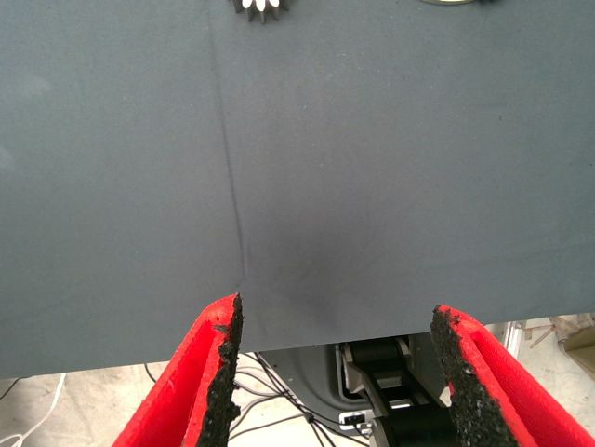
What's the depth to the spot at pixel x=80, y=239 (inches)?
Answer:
About 11.9 in
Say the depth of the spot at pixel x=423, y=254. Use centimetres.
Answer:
About 32.0 cm
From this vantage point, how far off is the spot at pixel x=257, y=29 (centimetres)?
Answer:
About 26.4 cm
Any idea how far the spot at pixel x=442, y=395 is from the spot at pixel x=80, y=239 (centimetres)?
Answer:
About 78.4 cm
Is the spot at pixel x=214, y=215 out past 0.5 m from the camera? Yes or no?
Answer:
No
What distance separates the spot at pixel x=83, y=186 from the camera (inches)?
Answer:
About 11.4 in
